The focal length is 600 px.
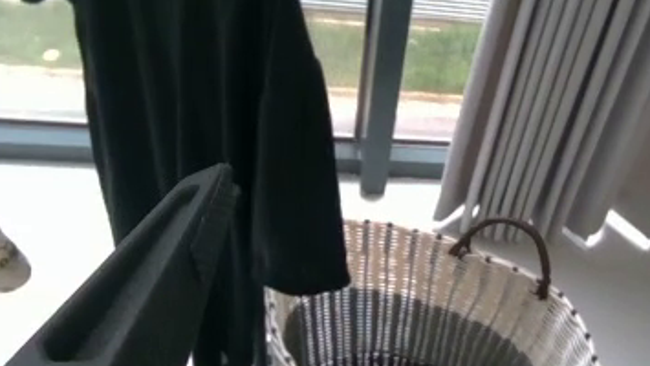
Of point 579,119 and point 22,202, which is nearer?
point 579,119

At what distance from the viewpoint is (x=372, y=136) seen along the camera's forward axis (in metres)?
1.441

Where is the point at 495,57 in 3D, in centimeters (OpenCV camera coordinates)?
(34.2, -25.1, 116.0)

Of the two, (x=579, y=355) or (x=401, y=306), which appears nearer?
(x=579, y=355)

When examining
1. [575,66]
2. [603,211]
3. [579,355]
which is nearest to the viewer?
[579,355]

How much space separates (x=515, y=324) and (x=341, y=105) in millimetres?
844

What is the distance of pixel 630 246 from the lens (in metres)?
1.448

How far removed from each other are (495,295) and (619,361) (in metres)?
0.566

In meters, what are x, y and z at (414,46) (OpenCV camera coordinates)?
(0.211, -0.315, 1.367)

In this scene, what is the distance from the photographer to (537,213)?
1400 mm

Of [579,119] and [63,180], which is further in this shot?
[63,180]

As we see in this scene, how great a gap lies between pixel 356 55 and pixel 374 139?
0.686ft

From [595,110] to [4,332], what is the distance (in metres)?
1.256

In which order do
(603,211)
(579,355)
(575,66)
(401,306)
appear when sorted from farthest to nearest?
1. (603,211)
2. (575,66)
3. (401,306)
4. (579,355)

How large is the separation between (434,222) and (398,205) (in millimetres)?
106

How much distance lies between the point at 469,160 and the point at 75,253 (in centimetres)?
89.3

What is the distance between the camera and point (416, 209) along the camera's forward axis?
4.965 ft

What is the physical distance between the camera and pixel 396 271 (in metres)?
0.903

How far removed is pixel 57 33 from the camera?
57.92 inches

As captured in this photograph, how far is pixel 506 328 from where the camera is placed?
33.68 inches

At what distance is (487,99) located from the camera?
48.35 inches

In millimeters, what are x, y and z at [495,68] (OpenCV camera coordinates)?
(347, -232, 1175)

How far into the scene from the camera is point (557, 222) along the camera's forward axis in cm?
139.6
